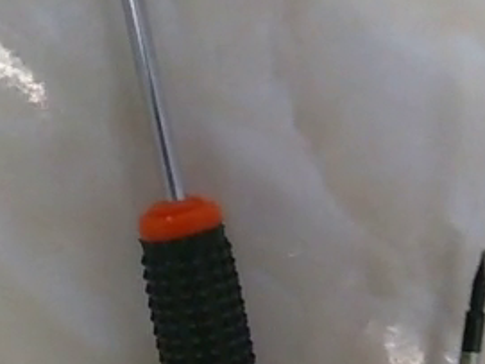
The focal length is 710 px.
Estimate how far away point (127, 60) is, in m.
0.098
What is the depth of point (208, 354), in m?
0.096
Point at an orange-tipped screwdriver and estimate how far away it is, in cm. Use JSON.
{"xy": [187, 255], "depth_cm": 9.4}
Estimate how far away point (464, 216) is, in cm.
10.7
